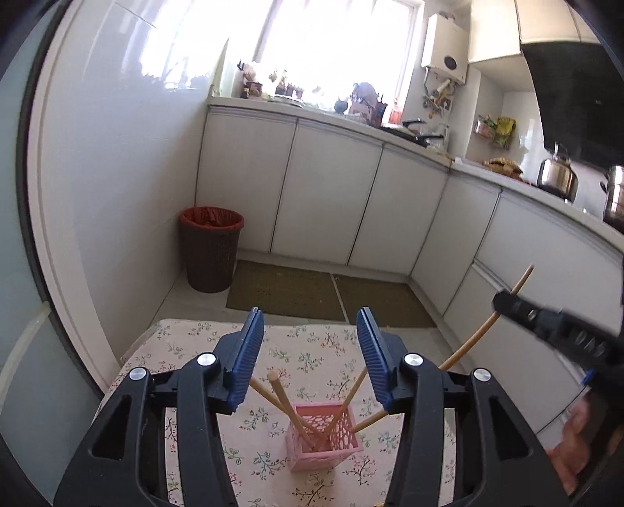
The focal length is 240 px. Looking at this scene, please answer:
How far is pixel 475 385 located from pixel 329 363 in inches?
16.32

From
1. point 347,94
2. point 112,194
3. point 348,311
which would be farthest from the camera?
point 347,94

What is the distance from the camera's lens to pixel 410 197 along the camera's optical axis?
43.65 inches

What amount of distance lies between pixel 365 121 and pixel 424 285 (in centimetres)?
102.5

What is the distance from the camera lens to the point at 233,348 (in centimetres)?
8.6

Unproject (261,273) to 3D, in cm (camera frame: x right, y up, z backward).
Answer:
(-24.4, -9.1, -114.5)

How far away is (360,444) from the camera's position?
21.4 centimetres

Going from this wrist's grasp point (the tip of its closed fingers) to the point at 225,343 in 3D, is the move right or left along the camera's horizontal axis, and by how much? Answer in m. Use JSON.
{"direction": "left", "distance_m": 0.036}

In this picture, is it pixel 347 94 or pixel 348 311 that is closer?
pixel 348 311

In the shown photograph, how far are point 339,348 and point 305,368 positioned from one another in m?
0.094

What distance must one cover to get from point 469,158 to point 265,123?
1.284m

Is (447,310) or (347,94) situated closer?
(447,310)

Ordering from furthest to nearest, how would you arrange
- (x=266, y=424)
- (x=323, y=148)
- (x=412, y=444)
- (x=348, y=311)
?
(x=348, y=311) > (x=323, y=148) > (x=266, y=424) > (x=412, y=444)

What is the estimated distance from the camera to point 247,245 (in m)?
1.153

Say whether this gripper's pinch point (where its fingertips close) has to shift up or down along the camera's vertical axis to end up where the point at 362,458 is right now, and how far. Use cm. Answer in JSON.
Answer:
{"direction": "down", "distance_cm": 28.1}

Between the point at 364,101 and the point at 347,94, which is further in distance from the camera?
the point at 347,94

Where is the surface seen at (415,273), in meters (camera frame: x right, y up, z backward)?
(0.588, -0.108, -1.279)

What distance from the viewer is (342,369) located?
433mm

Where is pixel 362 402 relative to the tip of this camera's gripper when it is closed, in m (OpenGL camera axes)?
(0.092, -0.233, -0.242)

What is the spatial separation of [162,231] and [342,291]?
0.854 metres

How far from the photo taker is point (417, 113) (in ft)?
4.558

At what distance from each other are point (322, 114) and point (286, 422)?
1.036 meters

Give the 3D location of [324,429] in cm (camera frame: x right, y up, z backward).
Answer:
(1.6, -22.6, -25.2)

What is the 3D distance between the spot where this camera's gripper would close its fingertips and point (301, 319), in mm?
832

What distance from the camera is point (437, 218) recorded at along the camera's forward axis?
3.765 ft

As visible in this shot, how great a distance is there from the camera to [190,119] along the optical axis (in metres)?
0.703

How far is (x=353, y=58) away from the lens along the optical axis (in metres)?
1.277
